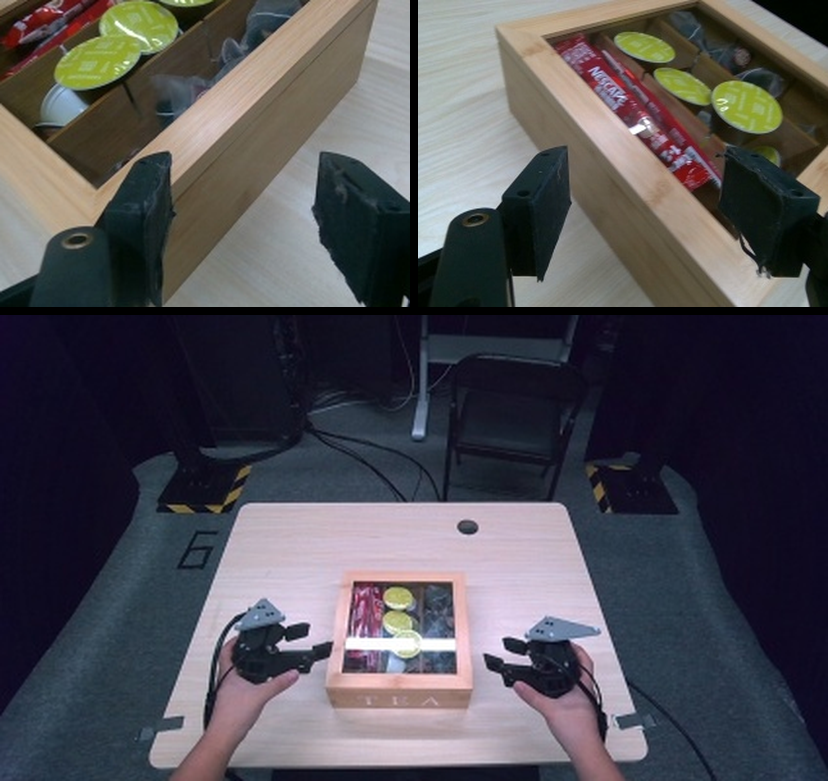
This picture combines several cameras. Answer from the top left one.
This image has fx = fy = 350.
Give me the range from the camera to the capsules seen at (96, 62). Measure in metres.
0.208 metres.
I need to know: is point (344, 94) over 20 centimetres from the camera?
Yes.
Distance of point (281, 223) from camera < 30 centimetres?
Yes.
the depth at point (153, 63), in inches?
8.4 inches.
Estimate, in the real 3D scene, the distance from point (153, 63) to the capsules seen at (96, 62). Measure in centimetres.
3.3 centimetres.
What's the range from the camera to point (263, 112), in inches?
7.0 inches.
